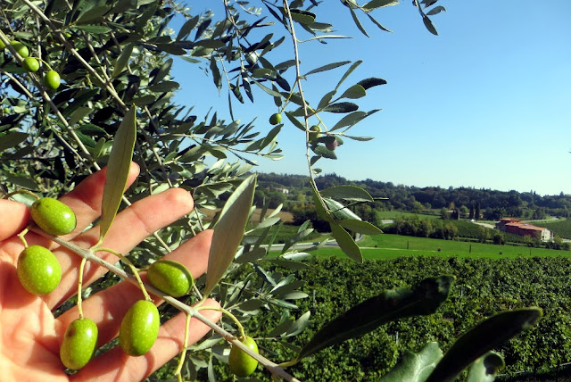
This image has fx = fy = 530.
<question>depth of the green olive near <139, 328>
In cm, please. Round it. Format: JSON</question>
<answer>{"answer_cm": 22}</answer>
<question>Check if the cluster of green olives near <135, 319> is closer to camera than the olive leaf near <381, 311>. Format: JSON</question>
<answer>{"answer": false}</answer>
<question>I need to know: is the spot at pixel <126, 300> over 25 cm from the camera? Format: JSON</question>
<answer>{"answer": true}</answer>
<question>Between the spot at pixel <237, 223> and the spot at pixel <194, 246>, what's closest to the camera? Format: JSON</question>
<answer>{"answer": "spot at pixel <237, 223>"}</answer>
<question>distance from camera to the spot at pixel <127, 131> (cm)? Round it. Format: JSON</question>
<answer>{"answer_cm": 23}</answer>
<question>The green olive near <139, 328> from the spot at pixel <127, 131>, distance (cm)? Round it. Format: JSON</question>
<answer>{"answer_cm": 8}</answer>
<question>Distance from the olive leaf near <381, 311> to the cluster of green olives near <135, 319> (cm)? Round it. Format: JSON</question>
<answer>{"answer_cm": 10}</answer>
